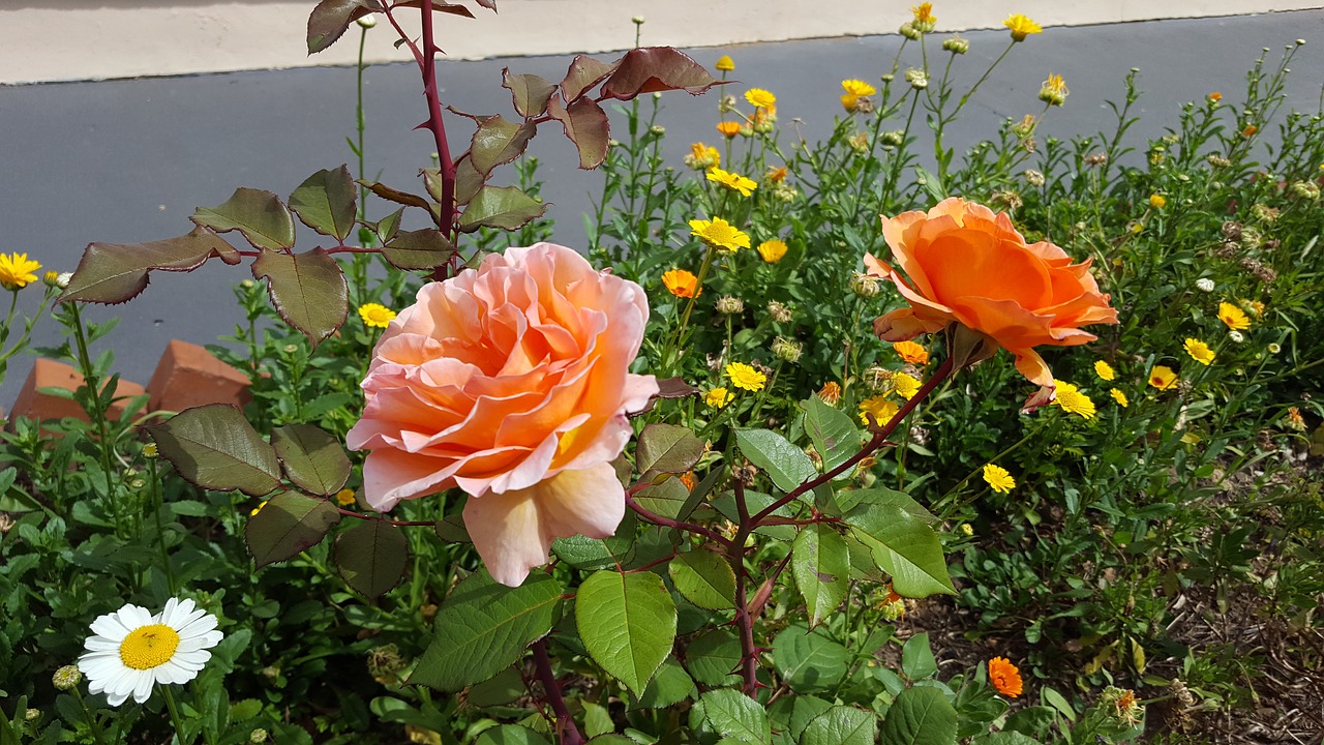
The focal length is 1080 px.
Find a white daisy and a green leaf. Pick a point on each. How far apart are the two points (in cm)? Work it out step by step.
White daisy: at (147, 650), depth ≈ 50.8 cm
Green leaf: at (140, 260), depth ≈ 39.3 cm
Offset in the image plane ≈ 17.8 cm
Depth offset = 50.8 - 39.3 = 11.5 cm
Total distance = sqrt(offset in the image plane^2 + depth offset^2) = sqrt(17.8^2 + 11.5^2) = 21.2 cm
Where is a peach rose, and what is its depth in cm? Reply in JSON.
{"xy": [510, 401], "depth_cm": 35.3}
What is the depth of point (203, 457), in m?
0.433
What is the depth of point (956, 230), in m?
0.412
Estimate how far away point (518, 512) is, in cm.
37.0
